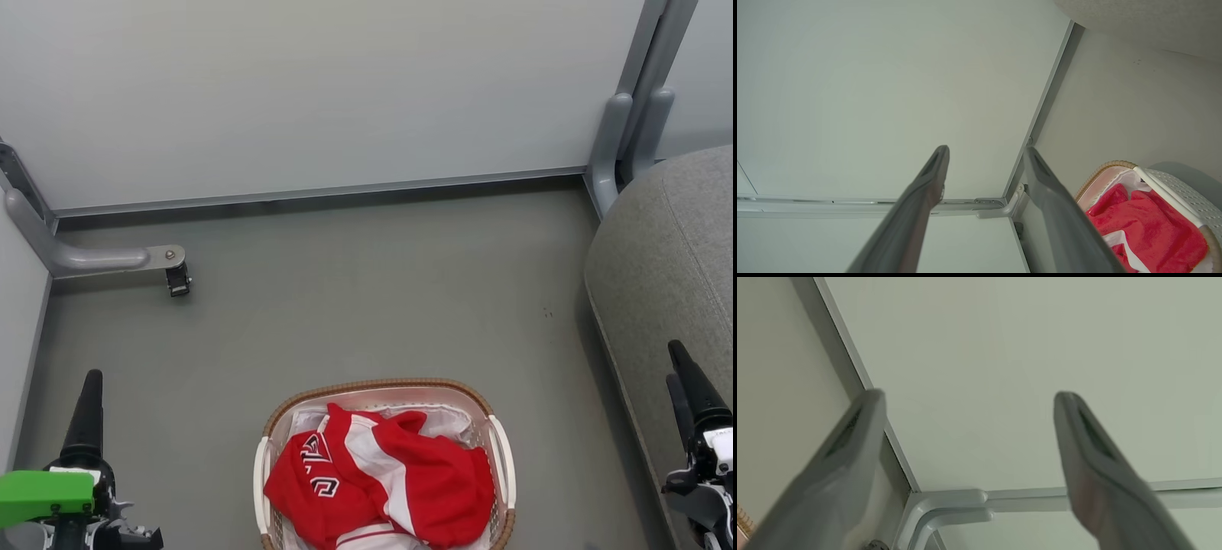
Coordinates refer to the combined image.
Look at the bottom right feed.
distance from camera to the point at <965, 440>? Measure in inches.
~34.5 in
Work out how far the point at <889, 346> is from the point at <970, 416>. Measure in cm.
~21.0 cm
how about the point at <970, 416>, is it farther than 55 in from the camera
no
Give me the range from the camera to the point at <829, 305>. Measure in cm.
~71.7 cm
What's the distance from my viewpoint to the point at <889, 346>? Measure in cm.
~75.7 cm
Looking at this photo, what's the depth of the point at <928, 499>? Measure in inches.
~39.0 in
